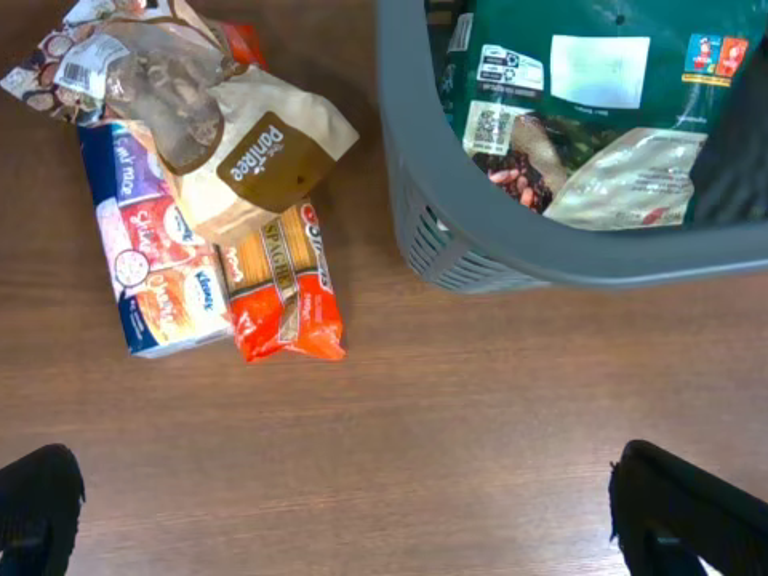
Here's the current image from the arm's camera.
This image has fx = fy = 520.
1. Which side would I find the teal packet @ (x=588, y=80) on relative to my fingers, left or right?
Right
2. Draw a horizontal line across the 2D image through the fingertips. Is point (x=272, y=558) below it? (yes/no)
Yes
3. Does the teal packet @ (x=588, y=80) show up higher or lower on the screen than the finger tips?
Higher
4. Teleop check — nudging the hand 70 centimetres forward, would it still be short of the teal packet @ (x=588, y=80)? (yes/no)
No
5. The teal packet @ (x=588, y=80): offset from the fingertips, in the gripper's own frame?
14.7 centimetres to the right, 4.6 centimetres up, 29.4 centimetres forward
